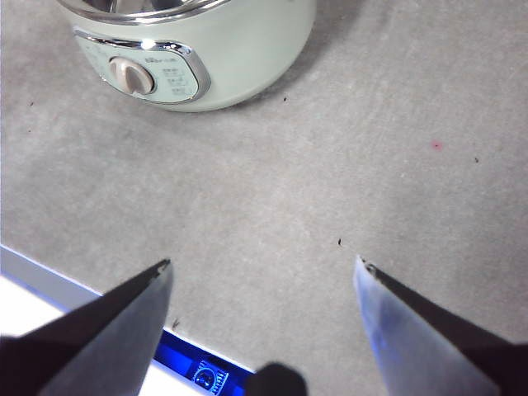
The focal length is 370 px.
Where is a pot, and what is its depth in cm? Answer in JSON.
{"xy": [190, 49], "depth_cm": 30.3}
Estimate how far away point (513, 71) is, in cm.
37.0
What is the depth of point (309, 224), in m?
0.343
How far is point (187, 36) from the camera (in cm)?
29.6
